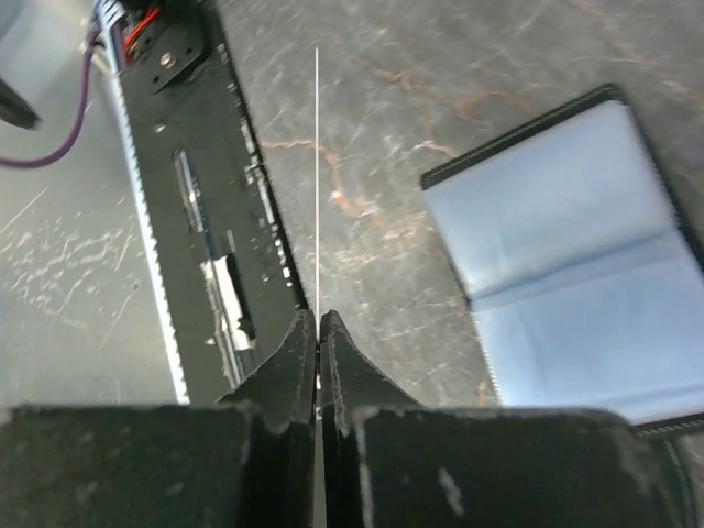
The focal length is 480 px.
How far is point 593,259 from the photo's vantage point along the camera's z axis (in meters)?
0.224

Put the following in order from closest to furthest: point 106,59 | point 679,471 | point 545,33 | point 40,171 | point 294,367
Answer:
point 294,367 < point 679,471 < point 545,33 < point 106,59 < point 40,171

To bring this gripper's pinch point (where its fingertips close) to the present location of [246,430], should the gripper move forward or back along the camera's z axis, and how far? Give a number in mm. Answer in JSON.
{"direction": "back", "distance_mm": 113}

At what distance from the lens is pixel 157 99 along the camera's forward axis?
1.285 feet

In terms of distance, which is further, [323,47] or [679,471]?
[323,47]

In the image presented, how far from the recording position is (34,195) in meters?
0.474

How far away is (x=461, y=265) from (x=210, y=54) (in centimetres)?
26.4

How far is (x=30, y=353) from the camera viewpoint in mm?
454

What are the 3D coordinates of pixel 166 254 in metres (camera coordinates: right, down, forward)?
(-0.148, -0.007, 0.370)

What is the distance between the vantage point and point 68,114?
454 mm

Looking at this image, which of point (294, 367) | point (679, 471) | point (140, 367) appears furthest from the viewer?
point (140, 367)

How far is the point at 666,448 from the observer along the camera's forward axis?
0.695 ft

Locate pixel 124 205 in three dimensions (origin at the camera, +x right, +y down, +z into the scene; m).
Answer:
(-0.197, -0.051, 0.400)

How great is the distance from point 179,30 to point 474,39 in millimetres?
243

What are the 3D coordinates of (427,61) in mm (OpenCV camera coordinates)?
(44, -119, 282)

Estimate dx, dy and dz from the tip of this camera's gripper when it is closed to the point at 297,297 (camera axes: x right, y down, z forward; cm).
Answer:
(-2.6, 0.5, 16.2)

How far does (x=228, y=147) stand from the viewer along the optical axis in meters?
0.351

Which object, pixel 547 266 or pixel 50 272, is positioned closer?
pixel 547 266

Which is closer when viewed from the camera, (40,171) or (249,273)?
(249,273)

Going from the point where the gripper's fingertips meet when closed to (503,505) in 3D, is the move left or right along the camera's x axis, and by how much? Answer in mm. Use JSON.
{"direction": "right", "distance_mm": 20}

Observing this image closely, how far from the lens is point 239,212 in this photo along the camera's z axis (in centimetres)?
34.1

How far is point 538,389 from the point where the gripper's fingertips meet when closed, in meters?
0.134

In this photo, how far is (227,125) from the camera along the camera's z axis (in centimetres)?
35.3

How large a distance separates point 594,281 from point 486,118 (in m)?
0.103

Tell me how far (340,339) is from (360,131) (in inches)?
8.28

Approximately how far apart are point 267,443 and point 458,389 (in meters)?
0.231

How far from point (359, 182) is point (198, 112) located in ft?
0.521
